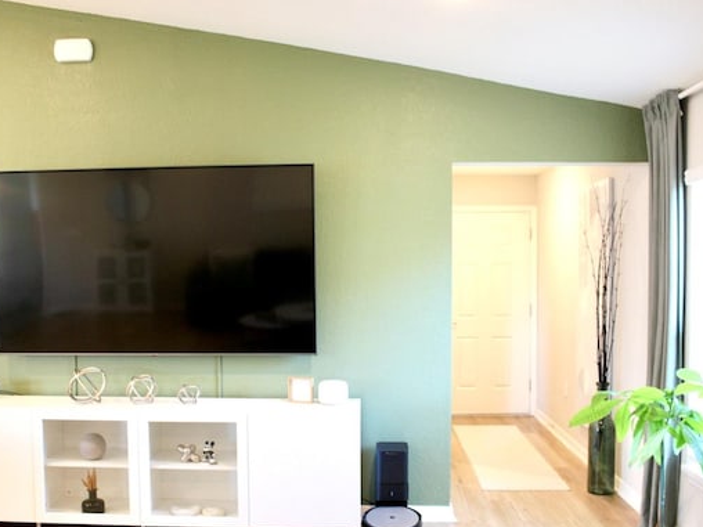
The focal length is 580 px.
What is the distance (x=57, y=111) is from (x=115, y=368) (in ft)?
5.10

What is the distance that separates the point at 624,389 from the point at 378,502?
1.66 metres

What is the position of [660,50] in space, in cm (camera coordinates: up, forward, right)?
(92, 257, 133)

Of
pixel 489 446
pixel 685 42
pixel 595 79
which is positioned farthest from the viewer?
pixel 489 446

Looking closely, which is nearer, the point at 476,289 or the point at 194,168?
the point at 194,168

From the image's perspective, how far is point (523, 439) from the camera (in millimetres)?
4920

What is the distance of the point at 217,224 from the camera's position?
10.5 feet

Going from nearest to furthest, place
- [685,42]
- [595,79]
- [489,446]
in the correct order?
[685,42]
[595,79]
[489,446]

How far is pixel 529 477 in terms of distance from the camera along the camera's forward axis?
4006mm

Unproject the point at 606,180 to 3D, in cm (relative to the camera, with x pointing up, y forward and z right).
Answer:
(54, 389, 167)

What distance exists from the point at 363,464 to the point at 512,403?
286 centimetres

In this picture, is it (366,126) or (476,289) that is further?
(476,289)

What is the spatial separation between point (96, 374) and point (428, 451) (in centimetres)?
200

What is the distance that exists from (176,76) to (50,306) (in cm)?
150

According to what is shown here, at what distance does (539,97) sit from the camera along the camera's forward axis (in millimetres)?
3375

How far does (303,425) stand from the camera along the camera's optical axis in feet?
9.97

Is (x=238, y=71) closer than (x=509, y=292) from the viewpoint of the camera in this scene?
Yes

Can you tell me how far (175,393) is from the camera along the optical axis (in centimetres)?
339

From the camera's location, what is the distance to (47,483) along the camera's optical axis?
125 inches

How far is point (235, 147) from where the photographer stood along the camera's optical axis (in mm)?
3364

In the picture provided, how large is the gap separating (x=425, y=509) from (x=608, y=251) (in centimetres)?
204

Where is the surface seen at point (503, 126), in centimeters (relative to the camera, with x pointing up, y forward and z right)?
(78, 338, 86)

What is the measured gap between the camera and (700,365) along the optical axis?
2.95m
